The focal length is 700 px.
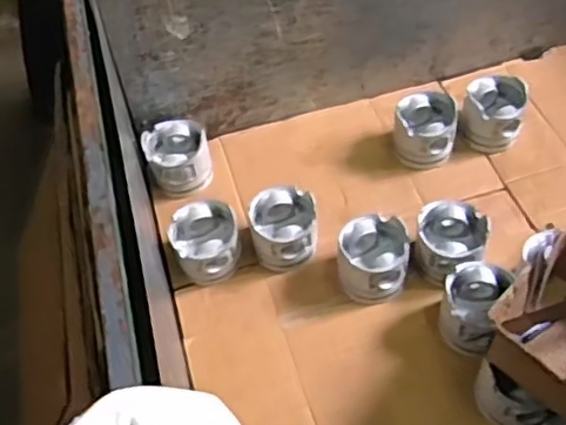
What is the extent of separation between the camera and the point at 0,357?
141.2 cm

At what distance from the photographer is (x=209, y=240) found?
95.2 cm

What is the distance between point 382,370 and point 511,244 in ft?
0.844

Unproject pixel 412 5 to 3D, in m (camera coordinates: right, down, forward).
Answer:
(0.204, -0.326, 1.075)

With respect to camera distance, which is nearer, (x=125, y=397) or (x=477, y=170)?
(x=125, y=397)

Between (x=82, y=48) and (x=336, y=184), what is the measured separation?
45.1cm

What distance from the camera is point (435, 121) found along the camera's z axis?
1.062m

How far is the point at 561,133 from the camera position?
1094 mm

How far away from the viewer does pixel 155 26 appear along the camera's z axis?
0.932 meters

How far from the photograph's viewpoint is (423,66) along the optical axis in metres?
1.117

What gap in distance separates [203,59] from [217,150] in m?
0.160

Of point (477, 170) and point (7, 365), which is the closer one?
point (477, 170)

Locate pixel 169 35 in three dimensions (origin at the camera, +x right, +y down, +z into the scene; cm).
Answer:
(-15.6, -24.5, 95.3)

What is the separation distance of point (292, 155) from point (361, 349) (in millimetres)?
338

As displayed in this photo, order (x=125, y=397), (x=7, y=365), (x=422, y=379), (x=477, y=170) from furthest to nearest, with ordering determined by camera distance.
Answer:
(x=7, y=365) → (x=477, y=170) → (x=422, y=379) → (x=125, y=397)

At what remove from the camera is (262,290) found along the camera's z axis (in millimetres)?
964

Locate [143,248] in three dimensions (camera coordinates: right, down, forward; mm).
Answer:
(-184, 45, 947)

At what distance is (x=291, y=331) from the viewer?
92.8 centimetres

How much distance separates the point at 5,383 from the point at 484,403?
956 mm

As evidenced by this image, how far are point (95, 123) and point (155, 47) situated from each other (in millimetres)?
322

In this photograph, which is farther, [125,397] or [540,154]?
[540,154]

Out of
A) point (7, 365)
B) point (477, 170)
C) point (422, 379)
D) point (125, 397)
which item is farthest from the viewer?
point (7, 365)

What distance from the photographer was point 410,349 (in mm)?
900
